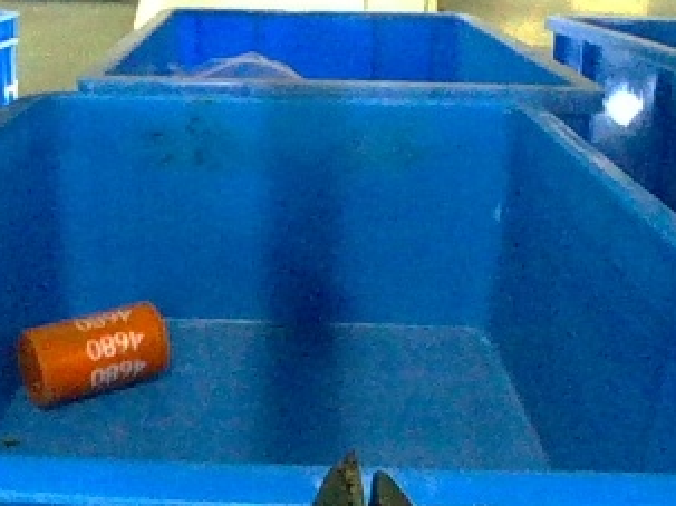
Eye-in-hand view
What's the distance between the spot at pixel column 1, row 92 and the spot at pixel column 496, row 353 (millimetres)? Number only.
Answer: 638
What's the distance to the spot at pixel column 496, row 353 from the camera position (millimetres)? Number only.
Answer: 594
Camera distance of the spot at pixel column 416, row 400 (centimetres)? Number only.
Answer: 54.2
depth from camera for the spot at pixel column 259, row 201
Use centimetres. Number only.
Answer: 59.2
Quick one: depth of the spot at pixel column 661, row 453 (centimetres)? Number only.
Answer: 33.7
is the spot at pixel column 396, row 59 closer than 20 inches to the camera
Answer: no
